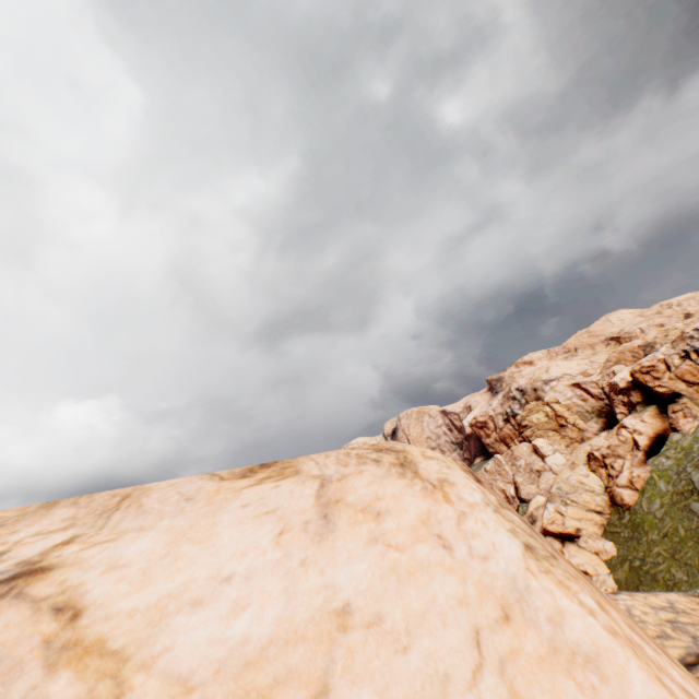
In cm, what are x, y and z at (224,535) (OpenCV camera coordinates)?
(-145, 216, 406)

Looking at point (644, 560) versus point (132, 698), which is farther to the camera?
point (644, 560)

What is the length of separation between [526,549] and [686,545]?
96.9ft

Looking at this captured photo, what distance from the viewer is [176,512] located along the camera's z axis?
171 inches

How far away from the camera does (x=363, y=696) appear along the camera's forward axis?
2713 millimetres

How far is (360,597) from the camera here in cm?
350

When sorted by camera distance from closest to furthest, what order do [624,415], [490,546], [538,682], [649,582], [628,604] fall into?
1. [538,682]
2. [490,546]
3. [628,604]
4. [649,582]
5. [624,415]

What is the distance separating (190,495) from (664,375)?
41.7 meters

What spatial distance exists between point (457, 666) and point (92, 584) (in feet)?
11.2

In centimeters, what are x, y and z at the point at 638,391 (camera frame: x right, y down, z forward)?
(2872, 418, 3475)

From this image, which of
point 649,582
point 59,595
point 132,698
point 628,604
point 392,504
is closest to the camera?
point 132,698

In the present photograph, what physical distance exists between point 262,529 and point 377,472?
207 cm

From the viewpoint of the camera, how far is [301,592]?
3486 millimetres

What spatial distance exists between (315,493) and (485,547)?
7.55ft

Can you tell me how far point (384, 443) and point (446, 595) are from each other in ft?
10.6

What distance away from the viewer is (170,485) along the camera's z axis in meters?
4.95

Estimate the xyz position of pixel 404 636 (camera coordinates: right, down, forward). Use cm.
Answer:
(50, 261, 319)

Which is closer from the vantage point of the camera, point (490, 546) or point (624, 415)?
point (490, 546)

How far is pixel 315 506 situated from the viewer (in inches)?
185

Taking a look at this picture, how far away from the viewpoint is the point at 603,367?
4216 cm

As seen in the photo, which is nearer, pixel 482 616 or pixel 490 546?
pixel 482 616

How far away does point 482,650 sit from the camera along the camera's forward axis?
3145mm

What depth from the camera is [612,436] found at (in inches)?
1379
